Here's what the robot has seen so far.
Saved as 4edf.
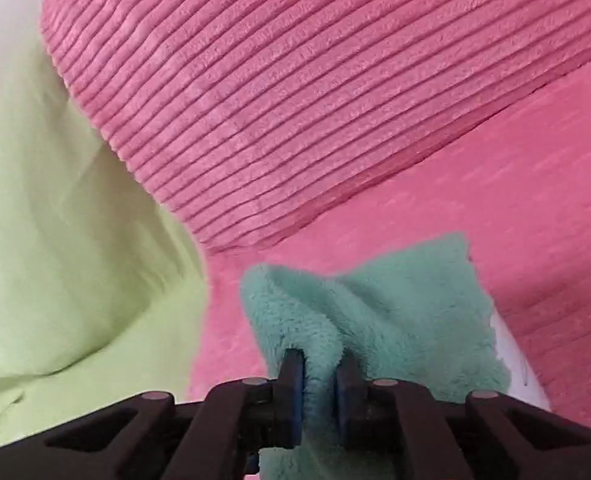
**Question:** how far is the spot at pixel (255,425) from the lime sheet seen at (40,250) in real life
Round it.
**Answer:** 71 cm

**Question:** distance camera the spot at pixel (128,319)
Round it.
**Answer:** 73 cm

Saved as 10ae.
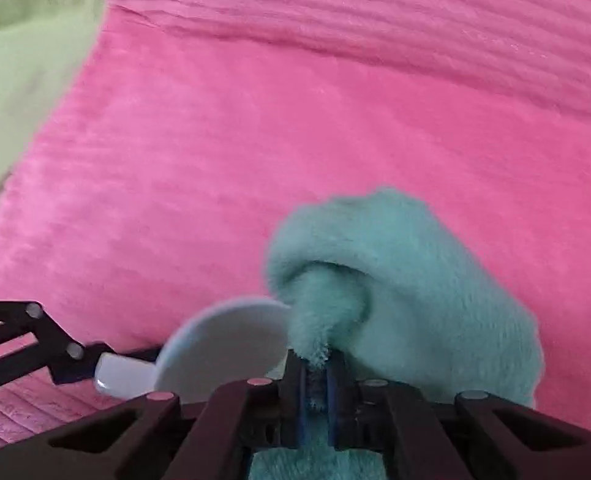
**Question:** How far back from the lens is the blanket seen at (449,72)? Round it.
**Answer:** 35 cm

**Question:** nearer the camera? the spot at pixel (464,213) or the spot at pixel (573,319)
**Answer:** The spot at pixel (573,319)

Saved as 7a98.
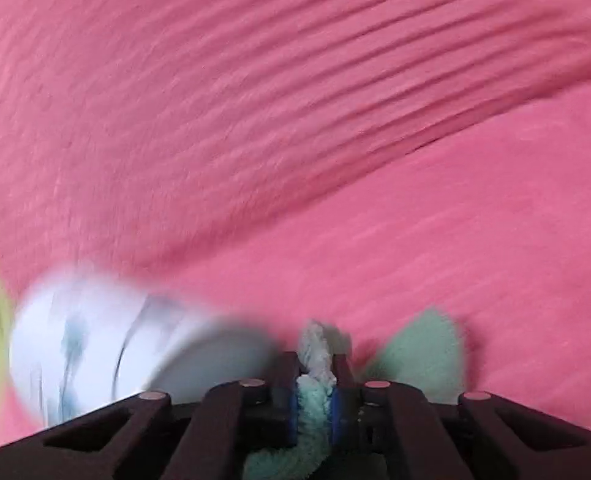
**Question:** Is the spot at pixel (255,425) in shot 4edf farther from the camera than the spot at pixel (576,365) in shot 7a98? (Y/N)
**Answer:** N

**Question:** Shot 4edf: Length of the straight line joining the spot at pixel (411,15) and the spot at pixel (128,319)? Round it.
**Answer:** 62 cm

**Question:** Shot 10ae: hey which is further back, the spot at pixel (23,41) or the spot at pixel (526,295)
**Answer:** The spot at pixel (23,41)

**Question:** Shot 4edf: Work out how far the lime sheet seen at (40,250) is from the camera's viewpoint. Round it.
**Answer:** 67 cm

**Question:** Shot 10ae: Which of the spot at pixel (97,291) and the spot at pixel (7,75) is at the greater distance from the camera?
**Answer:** The spot at pixel (7,75)

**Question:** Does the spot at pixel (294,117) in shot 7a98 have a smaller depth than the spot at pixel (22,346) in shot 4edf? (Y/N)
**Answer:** Y

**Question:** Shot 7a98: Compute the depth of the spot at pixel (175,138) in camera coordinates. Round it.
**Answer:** 34 cm

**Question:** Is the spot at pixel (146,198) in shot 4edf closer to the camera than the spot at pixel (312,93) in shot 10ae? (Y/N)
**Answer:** N

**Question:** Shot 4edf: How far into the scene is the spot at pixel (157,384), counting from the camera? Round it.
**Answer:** 51 cm

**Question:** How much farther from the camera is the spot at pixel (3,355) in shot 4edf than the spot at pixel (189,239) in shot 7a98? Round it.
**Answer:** 51 cm

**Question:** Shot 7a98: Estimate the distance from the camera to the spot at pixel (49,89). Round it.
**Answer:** 33 cm

